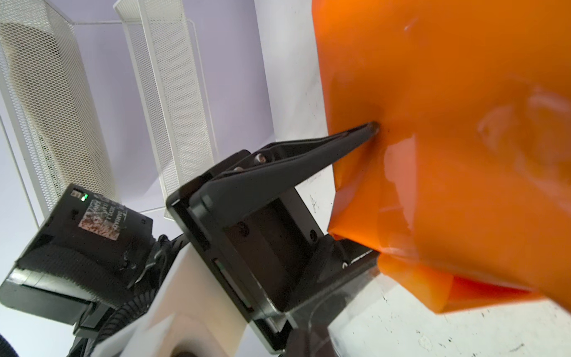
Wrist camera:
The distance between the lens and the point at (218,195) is 12.9 cm.
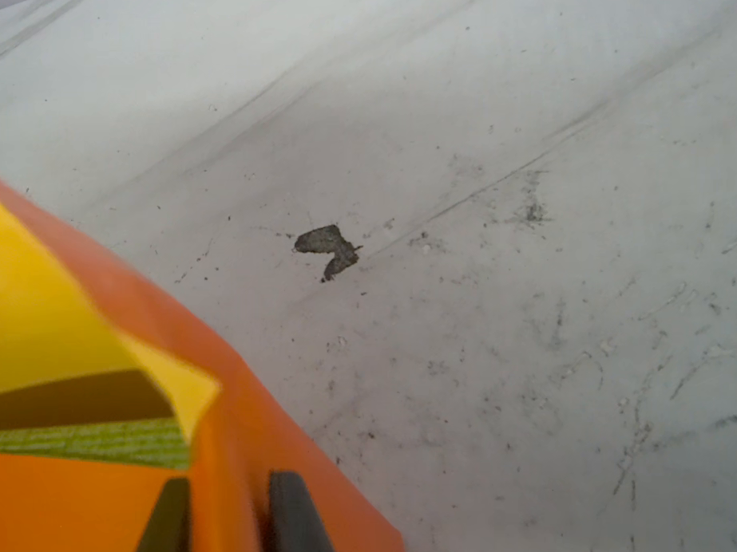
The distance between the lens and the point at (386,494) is 22.2 cm.
